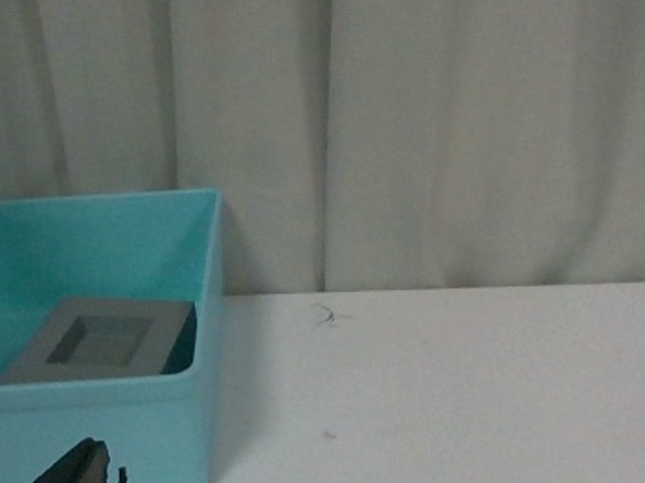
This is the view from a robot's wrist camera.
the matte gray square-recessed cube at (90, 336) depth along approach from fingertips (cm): 30
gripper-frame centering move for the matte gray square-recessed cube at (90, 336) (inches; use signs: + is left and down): [6, 7]
